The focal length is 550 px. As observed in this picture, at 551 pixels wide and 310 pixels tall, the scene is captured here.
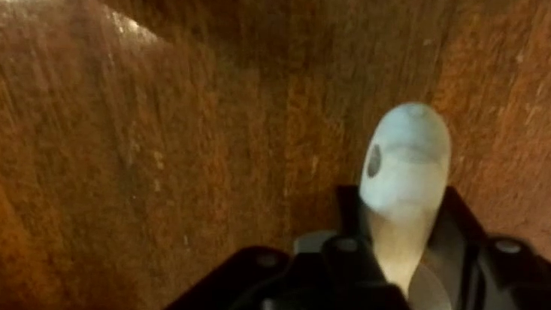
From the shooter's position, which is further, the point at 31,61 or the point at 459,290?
the point at 31,61

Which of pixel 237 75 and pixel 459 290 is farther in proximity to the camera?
pixel 237 75

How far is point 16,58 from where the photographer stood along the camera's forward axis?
158 millimetres

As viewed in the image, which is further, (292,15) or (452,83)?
(452,83)

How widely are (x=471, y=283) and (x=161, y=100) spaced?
0.108 meters

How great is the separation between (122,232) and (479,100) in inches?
5.84

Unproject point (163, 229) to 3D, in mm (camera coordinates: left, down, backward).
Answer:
(43, 29, -215)

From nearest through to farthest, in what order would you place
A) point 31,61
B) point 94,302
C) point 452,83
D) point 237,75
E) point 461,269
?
point 461,269 → point 31,61 → point 237,75 → point 452,83 → point 94,302

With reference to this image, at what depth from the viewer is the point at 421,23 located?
18.7 cm

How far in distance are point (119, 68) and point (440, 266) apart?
11.0 cm

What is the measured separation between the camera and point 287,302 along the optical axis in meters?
0.117

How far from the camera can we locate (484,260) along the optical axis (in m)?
0.121

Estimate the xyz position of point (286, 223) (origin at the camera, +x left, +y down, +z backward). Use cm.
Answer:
(-0.5, 2.9, -23.1)

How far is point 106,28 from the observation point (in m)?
0.159

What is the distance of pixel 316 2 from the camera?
172 millimetres

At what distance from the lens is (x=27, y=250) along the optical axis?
20.2 centimetres

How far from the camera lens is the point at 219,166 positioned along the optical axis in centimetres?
20.3

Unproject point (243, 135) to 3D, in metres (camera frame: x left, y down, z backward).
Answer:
(0.011, -0.007, -0.196)

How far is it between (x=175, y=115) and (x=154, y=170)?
0.079ft

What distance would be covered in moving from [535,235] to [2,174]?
257mm

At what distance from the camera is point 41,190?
188 mm

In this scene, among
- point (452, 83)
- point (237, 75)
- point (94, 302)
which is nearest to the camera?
point (237, 75)

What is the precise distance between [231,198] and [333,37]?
7.3cm
